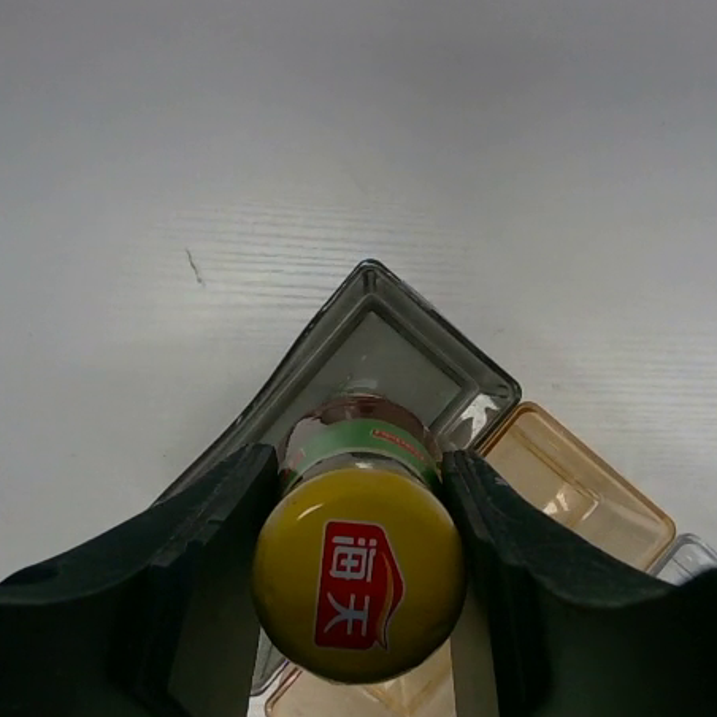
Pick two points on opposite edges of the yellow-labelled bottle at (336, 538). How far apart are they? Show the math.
Real size: about 3.1 cm
Edge pixels: (259, 538), (459, 538)
Size in pixels = 459 - 259 = 200 px
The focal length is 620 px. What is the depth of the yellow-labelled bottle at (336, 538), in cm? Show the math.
Distance = focal length * real size / size in pixels = 620 * 3.1 / 200 = 9.6 cm
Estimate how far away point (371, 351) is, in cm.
23.1
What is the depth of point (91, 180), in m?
0.293
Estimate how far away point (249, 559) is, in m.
0.119
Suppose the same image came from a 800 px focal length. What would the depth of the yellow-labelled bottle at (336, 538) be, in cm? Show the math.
Distance = focal length * real size / size in pixels = 800 * 3.1 / 200 = 12.4 cm
